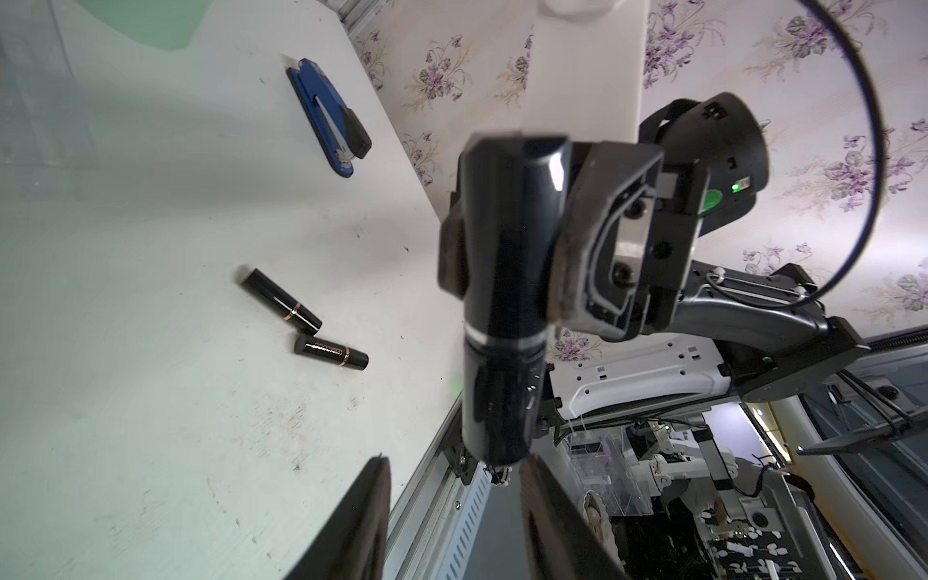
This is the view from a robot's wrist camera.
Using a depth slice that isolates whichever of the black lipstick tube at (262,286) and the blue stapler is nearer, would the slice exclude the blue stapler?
yes
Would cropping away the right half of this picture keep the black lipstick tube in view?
yes
